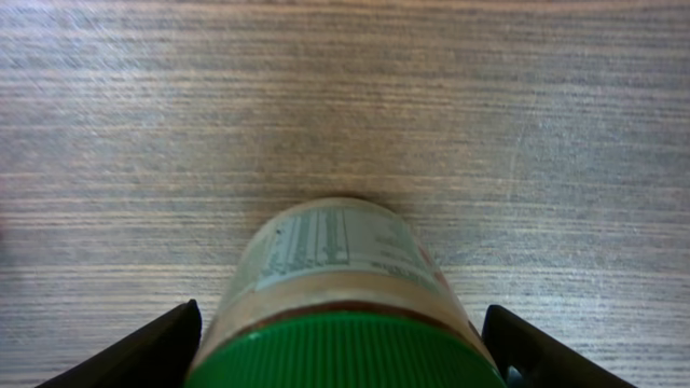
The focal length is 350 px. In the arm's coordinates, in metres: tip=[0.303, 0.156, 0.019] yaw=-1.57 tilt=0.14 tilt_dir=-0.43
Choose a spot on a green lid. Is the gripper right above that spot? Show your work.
Green lid: pixel (329, 349)
Where the gripper would land: (336, 264)
Gap right in the image: about -0.003 m
Gap up in the image: about 0.017 m (measured in the arm's xy plane; from this camera angle, the point appears below the landing spot)
Image right, in the arm's axes = (cos(yaw), sin(yaw)) = (cos(-1.57), sin(-1.57)) = (0.001, -1.000)
Image up, in the arm's axes = (-sin(yaw), cos(yaw)) = (1.000, 0.001)
Move = gap right * image right + gap up * image up = -0.003 * (0.001, -1.000) + 0.017 * (1.000, 0.001) = (0.017, 0.003) m
Goal = tip + move = (0.303, 0.156) + (0.017, 0.003) = (0.320, 0.159) m
Distance to move = sqrt(0.017^2 + 0.003^2) = 0.017 m
Lined up (within 0.02 m)? 0.017 < 0.02, so yes
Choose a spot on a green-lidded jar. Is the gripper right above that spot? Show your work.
Green-lidded jar: pixel (341, 316)
Where the gripper would land: (336, 264)
Gap right in the image: about -0.001 m
Gap up in the image: about 0.020 m (measured in the arm's xy plane; from this camera angle, the point appears below the landing spot)
Image right, in the arm's axes = (cos(yaw), sin(yaw)) = (cos(-1.57), sin(-1.57)) = (0.001, -1.000)
Image up, in the arm's axes = (-sin(yaw), cos(yaw)) = (1.000, 0.001)
Move = gap right * image right + gap up * image up = -0.001 * (0.001, -1.000) + 0.020 * (1.000, 0.001) = (0.020, 0.001) m
Goal = tip + move = (0.303, 0.156) + (0.020, 0.001) = (0.323, 0.157) m
Distance to move = sqrt(0.020^2 + 0.001^2) = 0.02002 m
Lined up (within 0.02 m)? 0.02002 >= 0.02, so no
